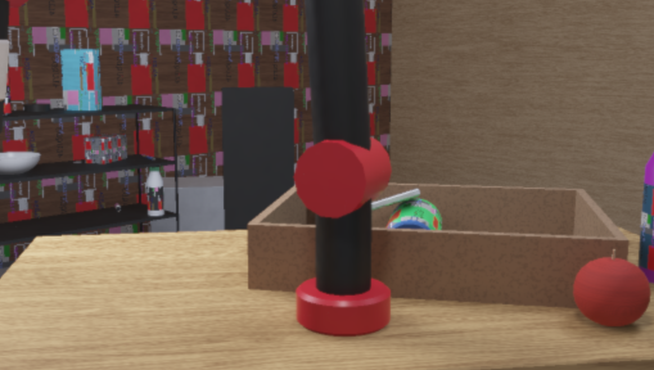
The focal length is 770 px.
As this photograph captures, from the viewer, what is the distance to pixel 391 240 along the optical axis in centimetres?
82.9

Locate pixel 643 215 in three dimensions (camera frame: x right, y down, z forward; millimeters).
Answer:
(368, 35, 906)

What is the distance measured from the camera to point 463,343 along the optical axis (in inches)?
27.91

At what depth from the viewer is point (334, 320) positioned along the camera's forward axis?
71.8cm

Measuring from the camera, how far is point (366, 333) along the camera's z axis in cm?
72.6

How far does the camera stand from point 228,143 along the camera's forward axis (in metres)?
2.18

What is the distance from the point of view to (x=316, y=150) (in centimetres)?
70.5

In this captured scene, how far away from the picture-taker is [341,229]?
722 mm

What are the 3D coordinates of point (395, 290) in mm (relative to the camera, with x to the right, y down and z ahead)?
(74, 115, 838)

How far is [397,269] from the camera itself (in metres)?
0.83

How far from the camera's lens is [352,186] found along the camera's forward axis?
69.8cm
